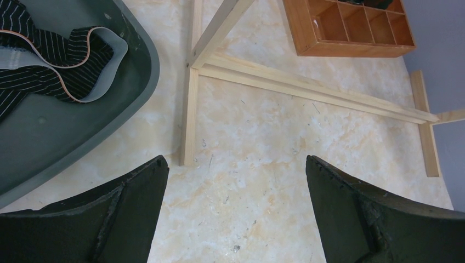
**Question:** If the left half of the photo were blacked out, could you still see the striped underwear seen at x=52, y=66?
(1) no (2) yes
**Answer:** (1) no

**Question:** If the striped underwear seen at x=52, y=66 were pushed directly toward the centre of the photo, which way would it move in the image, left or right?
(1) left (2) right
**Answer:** (2) right

